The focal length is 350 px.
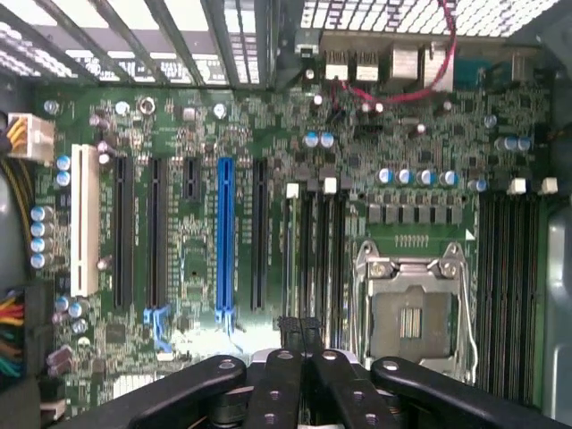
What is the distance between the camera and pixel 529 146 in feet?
0.713

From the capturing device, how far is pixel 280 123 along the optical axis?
216mm

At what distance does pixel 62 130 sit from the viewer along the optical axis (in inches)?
8.24

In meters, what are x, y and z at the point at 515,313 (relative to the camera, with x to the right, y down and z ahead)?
(0.147, 0.060, 0.222)

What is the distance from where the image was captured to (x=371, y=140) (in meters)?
0.219

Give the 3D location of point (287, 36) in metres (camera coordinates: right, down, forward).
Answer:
(0.001, -0.097, 0.186)

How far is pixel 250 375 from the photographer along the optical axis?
10.3 cm

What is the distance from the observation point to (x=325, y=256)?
21.7 cm

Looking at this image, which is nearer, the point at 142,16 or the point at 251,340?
the point at 142,16

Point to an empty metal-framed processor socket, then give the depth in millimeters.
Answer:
(411, 313), 220 millimeters

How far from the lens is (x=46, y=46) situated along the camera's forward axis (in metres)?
0.162

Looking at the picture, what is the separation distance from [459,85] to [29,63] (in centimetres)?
24.5

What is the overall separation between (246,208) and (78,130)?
0.366 feet

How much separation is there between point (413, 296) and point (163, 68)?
0.644 ft

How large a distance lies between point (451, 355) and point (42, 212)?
0.864ft

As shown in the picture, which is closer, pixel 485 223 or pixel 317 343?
pixel 317 343

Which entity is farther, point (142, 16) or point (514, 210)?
point (514, 210)

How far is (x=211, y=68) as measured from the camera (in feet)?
0.607
